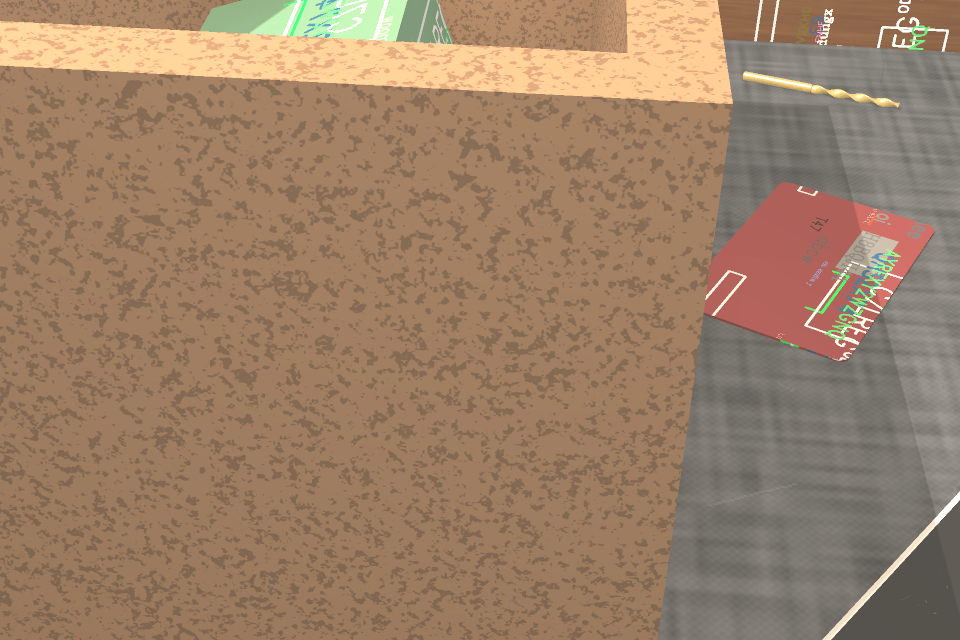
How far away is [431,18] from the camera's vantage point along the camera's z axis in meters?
0.399

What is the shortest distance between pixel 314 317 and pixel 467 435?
0.094ft

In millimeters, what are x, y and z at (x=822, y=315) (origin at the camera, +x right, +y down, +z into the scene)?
(102, -1, 423)

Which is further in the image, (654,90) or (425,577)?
(425,577)

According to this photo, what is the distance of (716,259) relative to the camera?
17.58 inches

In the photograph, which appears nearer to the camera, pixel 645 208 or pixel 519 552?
pixel 645 208

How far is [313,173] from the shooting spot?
0.179 metres

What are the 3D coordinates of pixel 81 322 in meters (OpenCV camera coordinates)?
(-0.055, 0.000, 0.195)

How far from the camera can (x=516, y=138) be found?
173 mm

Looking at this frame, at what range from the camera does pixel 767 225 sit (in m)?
0.463

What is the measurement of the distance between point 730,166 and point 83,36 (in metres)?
0.345

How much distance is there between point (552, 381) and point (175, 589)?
0.075 meters

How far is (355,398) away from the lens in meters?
0.200

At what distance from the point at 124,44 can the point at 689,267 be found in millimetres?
77

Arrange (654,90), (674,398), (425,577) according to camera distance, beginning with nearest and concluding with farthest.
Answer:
(654,90) < (674,398) < (425,577)

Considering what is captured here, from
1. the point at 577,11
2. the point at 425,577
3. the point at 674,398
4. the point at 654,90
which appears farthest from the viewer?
the point at 577,11

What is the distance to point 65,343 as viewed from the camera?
19.8cm

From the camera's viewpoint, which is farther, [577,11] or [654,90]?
[577,11]

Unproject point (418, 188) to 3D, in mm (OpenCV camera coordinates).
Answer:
(-8, -17, 179)

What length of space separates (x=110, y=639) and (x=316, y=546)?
0.044 meters

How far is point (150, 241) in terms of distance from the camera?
0.187 metres

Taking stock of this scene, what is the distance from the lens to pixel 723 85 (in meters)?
0.172

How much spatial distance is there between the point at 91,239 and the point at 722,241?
0.299 meters
